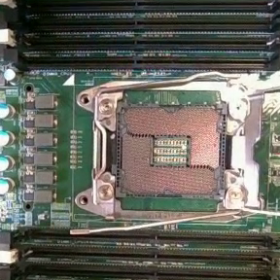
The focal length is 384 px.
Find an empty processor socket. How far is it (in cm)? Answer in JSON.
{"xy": [169, 150], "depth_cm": 21.0}
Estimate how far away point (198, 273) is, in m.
0.210
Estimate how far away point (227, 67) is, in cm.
20.2
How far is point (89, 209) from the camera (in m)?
0.214
